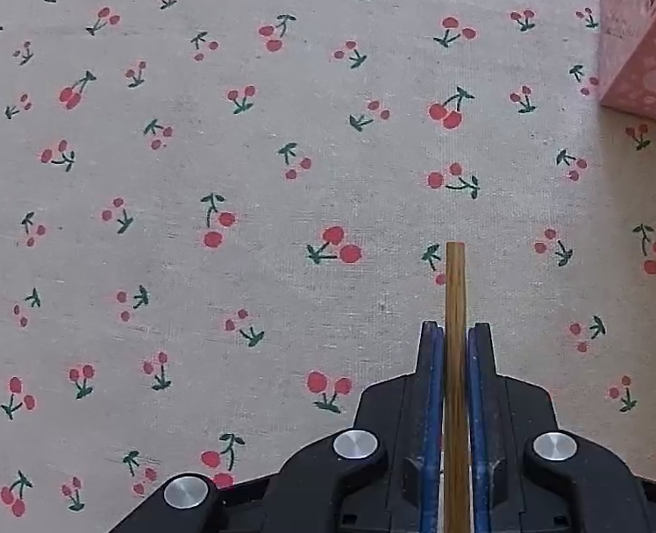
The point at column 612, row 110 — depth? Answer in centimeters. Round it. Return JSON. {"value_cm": 18}
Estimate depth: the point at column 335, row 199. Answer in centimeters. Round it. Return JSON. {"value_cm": 18}
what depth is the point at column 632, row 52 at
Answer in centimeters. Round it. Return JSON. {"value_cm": 15}
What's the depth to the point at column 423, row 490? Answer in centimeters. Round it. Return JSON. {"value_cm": 7}
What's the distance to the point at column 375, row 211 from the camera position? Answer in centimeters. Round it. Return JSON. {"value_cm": 18}
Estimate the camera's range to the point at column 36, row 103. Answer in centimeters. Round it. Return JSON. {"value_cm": 20}
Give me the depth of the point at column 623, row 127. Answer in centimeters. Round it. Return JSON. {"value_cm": 18}
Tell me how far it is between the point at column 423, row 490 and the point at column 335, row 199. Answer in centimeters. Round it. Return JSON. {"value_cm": 12}
